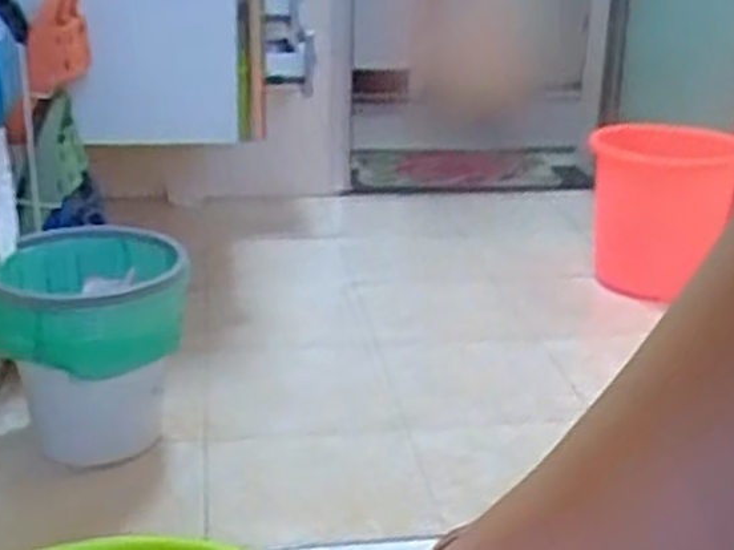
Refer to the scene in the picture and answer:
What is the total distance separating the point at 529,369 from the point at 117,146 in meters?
0.81

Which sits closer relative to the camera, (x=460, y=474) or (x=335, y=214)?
(x=460, y=474)

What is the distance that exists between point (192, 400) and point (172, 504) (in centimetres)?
18.6

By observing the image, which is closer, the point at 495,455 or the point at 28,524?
the point at 28,524

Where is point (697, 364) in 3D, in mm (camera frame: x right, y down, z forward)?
(100, 27, 293)

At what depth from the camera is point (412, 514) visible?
1257mm

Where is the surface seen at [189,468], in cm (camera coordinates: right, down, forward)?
(-23.7, 25.9, 131.9)

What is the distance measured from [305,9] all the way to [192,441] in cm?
109.8

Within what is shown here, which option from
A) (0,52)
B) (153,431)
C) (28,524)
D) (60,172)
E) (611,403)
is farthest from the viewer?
(60,172)

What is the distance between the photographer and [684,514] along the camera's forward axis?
0.971 feet

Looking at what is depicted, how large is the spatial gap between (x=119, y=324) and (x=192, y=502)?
0.26 metres

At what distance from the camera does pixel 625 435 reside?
311 millimetres

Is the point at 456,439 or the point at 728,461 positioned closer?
the point at 728,461

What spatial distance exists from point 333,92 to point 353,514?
4.741 ft

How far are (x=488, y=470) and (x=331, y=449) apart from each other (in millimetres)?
223

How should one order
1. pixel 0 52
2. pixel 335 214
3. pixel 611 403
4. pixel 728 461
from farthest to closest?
pixel 335 214
pixel 0 52
pixel 611 403
pixel 728 461

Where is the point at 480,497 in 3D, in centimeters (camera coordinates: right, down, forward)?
(15.5, 30.3, 133.3)

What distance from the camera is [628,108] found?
8.206ft

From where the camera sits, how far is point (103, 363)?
1.24 m

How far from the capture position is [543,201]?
2.47 meters

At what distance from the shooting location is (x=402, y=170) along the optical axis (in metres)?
2.72

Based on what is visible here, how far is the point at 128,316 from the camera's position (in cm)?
119.4

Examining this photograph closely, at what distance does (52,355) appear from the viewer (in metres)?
1.22
